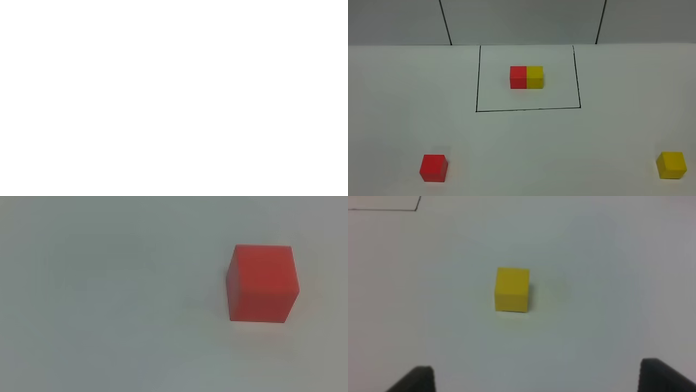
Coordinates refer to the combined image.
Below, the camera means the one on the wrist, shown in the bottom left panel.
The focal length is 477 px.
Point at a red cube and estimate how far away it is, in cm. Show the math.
Position in the image: (263, 282)
Edge pixels: (262, 245), (262, 321)
Apparent size = 321 - 245 = 76 px
Real size: about 5.1 cm
Distance = focal length * real size / apparent size = 477 * 5.1 / 76 = 32.0 cm
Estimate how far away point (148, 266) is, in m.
0.35
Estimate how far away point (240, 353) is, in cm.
31.4
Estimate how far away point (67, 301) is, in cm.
33.1
